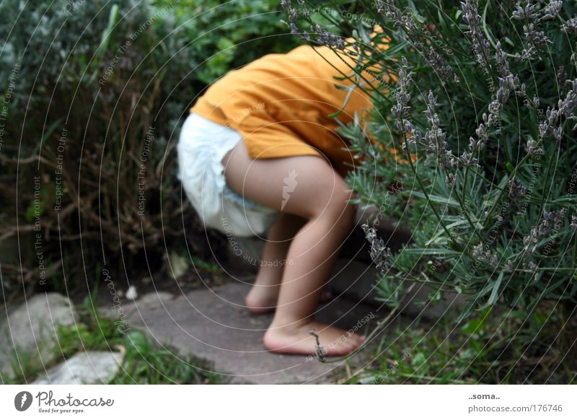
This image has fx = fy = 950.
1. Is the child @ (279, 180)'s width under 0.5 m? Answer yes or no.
yes
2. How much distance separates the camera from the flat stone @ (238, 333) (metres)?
1.4 m
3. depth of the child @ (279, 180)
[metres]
1.2 m
